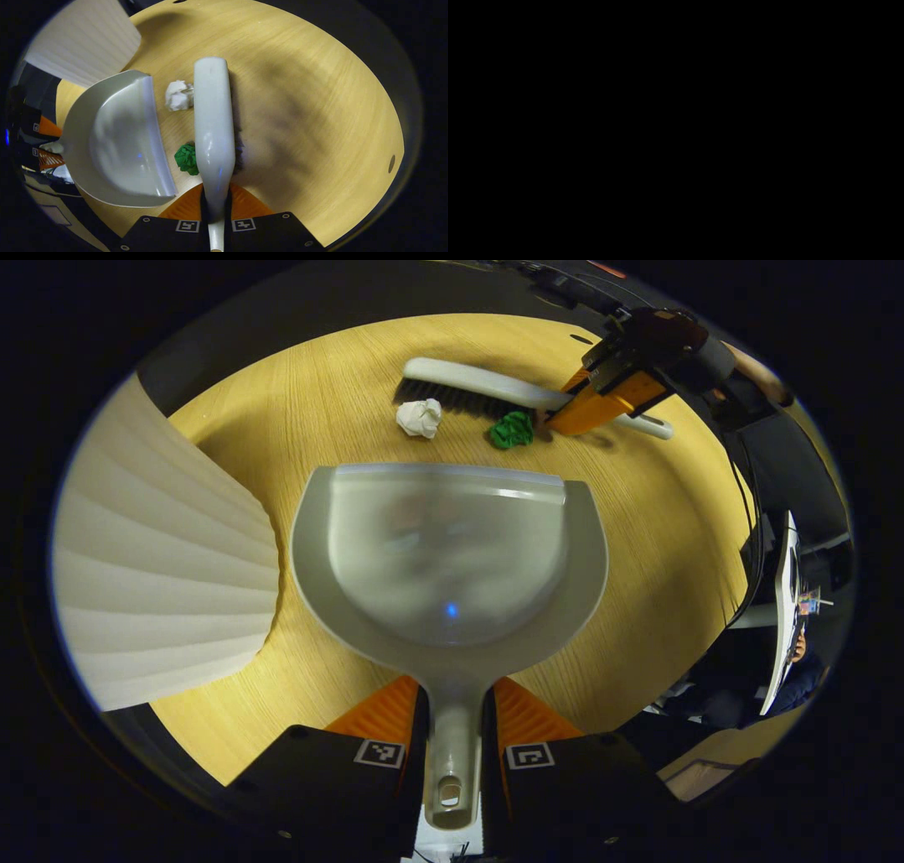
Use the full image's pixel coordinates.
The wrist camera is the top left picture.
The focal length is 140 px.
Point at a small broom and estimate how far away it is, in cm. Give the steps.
Pixel: (213, 114)
Endpoints: (196, 162), (235, 160)
Apparent size = √((235 − 196)² + (162 − 160)²) = 39 px
Actual size ≈ 3.0 cm
Distance = focal length × actual size ÷ apparent size = 140 × 3.0 ÷ 39 = 10.8 cm
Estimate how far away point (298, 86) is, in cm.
15.3
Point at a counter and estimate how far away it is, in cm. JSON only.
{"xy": [314, 106], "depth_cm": 14.7}
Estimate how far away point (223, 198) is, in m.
0.100
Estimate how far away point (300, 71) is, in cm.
15.4
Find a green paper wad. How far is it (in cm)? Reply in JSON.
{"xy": [186, 159], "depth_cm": 14.9}
